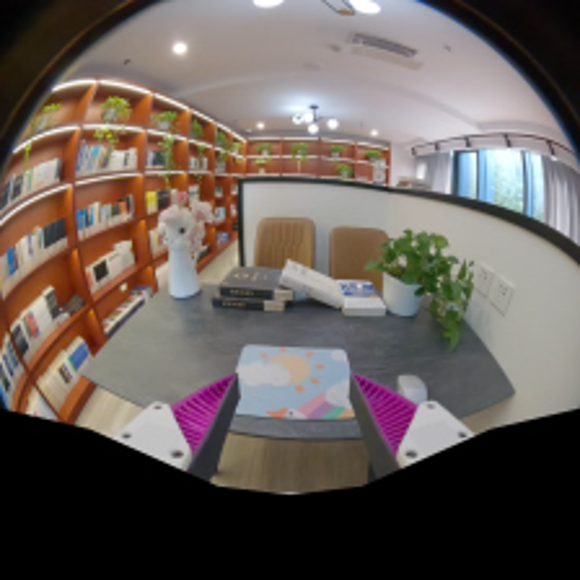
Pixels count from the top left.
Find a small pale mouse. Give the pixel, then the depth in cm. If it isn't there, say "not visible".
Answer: (x=412, y=389), 37.0 centimeters
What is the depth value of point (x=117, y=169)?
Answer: Measured from the camera, point (x=117, y=169) is 124.8 centimeters away.
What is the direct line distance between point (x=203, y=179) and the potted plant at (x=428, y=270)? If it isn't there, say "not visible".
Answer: The Euclidean distance from point (x=203, y=179) to the potted plant at (x=428, y=270) measures 329.6 centimeters.
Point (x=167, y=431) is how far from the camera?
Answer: Relative to the camera, point (x=167, y=431) sits at a depth of 7.1 centimeters.
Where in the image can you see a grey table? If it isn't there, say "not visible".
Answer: (x=169, y=343)
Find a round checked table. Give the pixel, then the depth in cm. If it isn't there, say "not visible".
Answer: not visible
